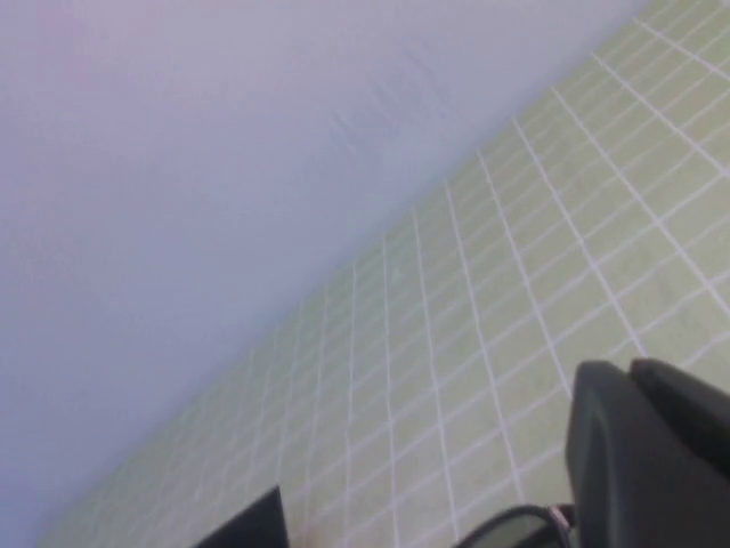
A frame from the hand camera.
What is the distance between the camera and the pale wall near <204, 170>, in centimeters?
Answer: ~77.9 cm
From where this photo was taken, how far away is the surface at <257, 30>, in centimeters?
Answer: ~70.5 cm
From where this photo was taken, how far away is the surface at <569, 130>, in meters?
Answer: ~0.690 m
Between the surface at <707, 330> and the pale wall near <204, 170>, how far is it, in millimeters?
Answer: ~557 mm
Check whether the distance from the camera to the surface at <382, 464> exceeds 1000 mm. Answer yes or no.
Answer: no
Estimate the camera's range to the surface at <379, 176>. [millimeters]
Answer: ~797 mm
